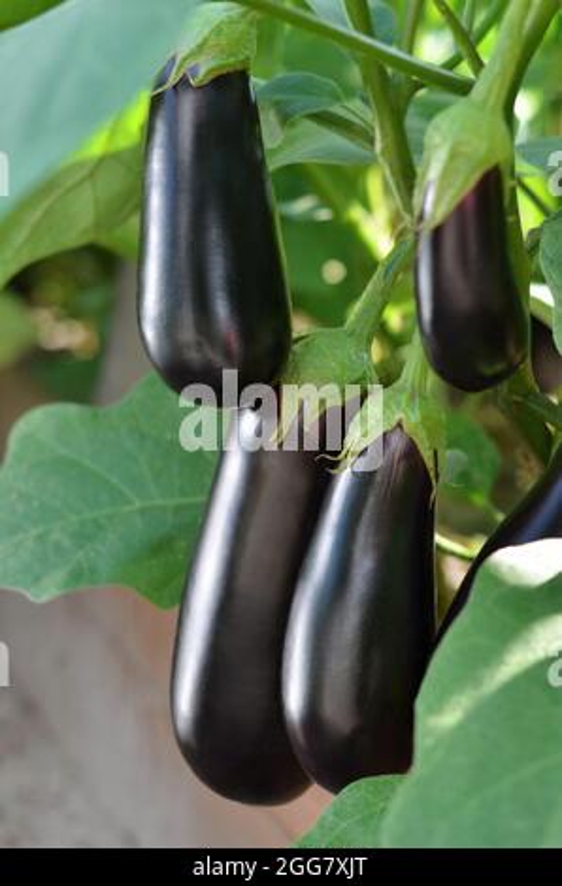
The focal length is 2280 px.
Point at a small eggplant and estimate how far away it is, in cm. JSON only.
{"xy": [363, 623], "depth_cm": 99.1}
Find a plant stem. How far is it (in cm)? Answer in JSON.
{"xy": [378, 293], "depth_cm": 105.7}
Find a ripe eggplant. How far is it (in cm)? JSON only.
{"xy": [244, 621], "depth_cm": 105.3}
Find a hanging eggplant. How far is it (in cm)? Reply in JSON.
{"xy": [470, 291], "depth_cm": 89.7}
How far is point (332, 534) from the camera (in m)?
0.993
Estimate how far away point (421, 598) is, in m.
1.006
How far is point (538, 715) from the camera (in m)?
0.894
